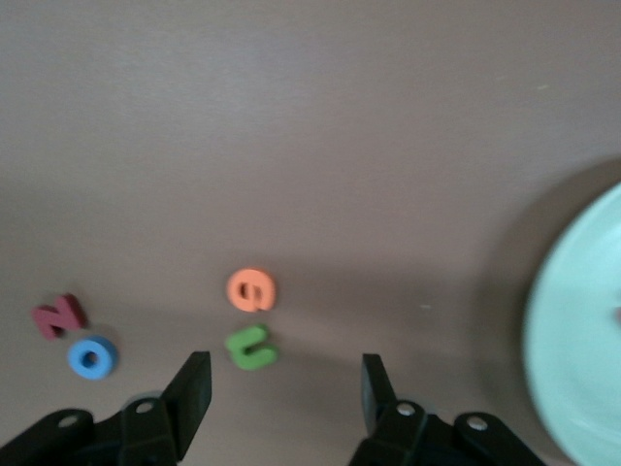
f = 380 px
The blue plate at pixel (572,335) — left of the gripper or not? no
